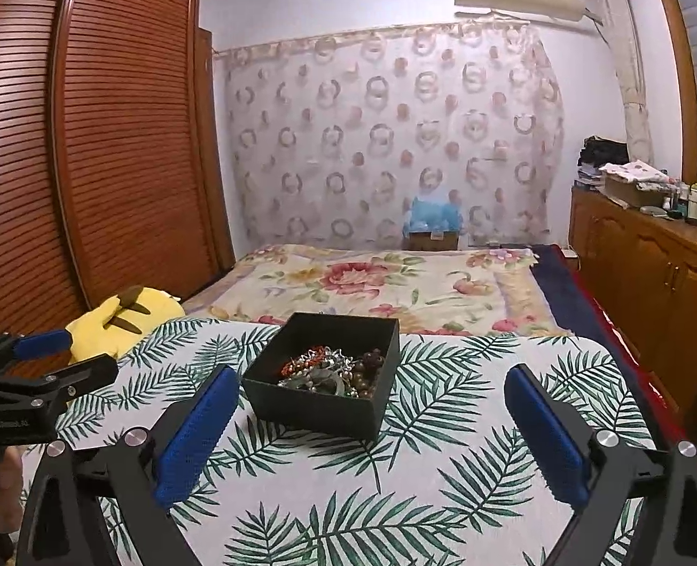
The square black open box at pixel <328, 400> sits 26.1 cm from the camera.
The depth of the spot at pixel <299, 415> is 28.4 cm.
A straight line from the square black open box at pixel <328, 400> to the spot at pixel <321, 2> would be 248.4 cm long.
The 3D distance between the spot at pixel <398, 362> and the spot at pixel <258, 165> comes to 218.9 cm.
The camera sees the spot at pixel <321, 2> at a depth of 166.5 cm.
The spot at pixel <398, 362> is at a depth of 36.3 cm.
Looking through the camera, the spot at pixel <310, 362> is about 35.6 cm away.
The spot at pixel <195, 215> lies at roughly 130.7 cm from the camera.
